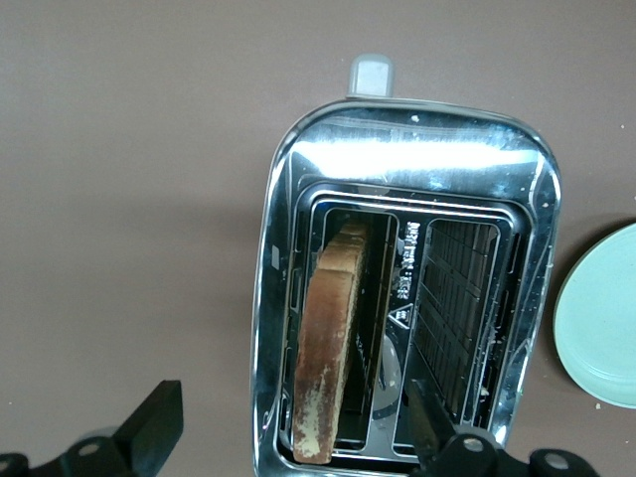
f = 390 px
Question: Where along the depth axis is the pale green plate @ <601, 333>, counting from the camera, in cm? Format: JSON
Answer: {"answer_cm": 39.1}

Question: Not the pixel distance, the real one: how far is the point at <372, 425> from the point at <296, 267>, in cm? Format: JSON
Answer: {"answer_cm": 10.4}

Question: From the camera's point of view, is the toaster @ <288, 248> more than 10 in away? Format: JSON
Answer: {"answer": false}

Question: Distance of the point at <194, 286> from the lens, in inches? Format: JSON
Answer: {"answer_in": 15.4}

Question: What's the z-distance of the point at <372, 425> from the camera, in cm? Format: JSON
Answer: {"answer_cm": 21.9}

